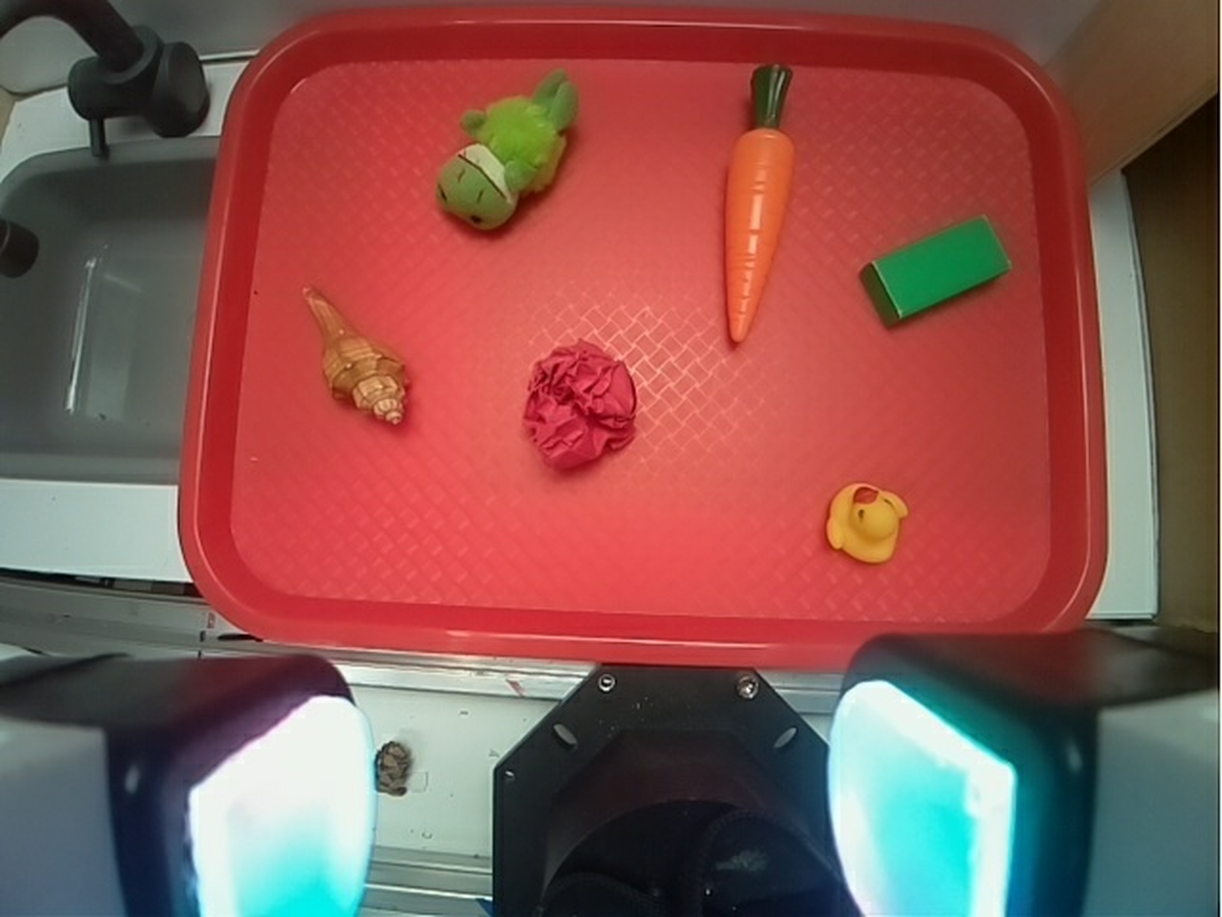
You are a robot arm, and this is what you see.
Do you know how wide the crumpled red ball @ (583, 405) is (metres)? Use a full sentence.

To grasp the crumpled red ball @ (583, 405), the gripper must open about 0.045 m.

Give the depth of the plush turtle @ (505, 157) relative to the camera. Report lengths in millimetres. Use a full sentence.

The plush turtle @ (505, 157) lies at roughly 263 mm from the camera.

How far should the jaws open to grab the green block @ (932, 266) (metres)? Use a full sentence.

A gripper closing on the green block @ (932, 266) needs an opening of about 0.029 m.

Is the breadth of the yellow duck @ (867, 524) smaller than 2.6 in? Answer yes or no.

Yes.

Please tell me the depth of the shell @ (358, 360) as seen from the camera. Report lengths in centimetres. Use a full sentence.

Looking through the camera, the shell @ (358, 360) is about 26.3 cm away.

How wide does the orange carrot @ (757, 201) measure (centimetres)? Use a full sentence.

Side to side, the width of the orange carrot @ (757, 201) is about 2.6 cm.

